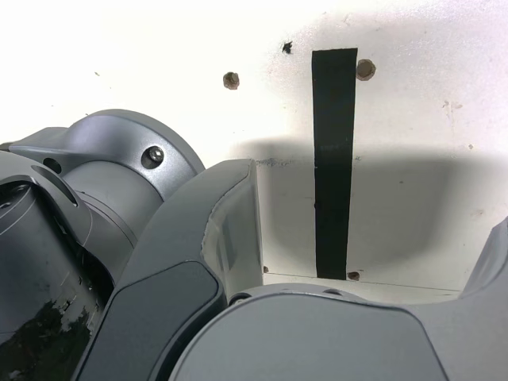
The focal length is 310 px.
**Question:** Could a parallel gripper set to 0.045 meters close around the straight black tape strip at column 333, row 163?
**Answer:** yes

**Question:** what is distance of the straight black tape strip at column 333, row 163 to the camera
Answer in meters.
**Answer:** ~0.170 meters

